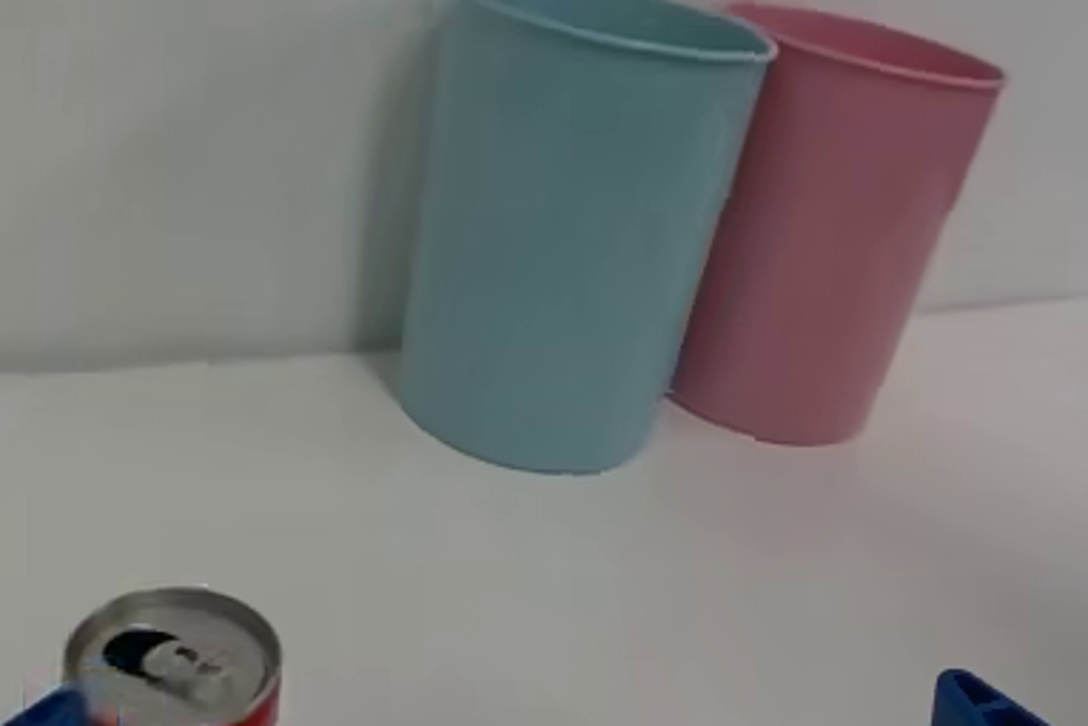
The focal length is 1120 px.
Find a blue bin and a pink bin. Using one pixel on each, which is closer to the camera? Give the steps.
Blue bin: at (576, 180), depth ≈ 51.7 cm
Pink bin: at (847, 175), depth ≈ 58.7 cm
Depths: 51.7 < 58.7
Answer: blue bin
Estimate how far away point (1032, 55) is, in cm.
78.7
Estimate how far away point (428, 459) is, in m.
0.58
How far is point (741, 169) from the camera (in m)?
0.62
